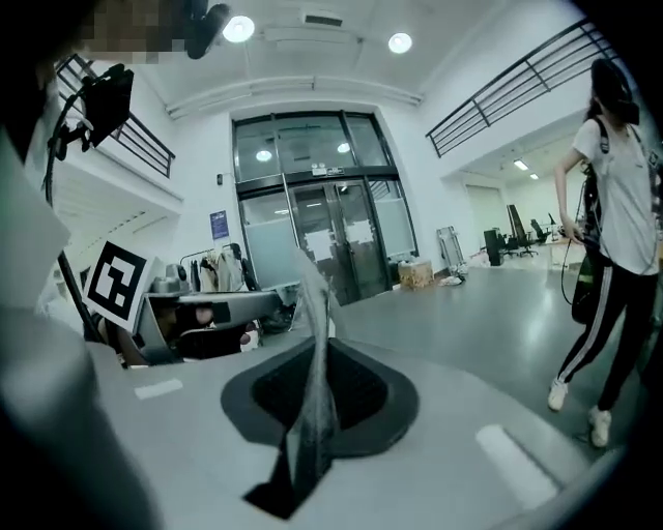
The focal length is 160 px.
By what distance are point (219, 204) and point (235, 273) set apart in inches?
51.03

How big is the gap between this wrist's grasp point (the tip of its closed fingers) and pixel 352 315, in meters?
2.569

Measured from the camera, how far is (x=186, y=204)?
212.4 cm

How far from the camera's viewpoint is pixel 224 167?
7.536 feet

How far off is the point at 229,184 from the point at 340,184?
2.128 metres

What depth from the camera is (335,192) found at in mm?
3023

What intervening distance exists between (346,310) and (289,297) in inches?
43.26

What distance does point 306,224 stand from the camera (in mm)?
2919

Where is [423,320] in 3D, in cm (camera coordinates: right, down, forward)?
(122.4, 78.0, 178.0)

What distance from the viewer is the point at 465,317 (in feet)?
4.894

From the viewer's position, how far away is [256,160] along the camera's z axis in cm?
276.7

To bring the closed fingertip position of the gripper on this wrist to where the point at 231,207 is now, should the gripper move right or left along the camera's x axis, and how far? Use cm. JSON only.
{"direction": "left", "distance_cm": 165.6}

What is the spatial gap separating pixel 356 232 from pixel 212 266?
103.75 inches

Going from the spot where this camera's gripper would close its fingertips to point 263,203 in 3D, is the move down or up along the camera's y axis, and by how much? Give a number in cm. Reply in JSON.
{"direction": "up", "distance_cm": 115.6}

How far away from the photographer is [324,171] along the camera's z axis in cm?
290.3

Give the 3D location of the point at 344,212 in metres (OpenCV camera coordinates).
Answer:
(0.311, -0.965, 3.058)

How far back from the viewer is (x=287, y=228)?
288.1cm

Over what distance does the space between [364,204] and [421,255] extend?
5.826 feet

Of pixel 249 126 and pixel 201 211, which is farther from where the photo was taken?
pixel 249 126

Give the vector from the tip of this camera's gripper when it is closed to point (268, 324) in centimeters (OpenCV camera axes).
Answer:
(-96.2, 98.0, 221.7)

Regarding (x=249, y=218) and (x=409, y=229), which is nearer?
(x=249, y=218)

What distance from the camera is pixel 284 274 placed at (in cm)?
287.2

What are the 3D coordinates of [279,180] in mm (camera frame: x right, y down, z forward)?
(-963, -1550, 2760)

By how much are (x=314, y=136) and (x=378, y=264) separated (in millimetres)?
3279

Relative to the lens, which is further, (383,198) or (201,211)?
(383,198)
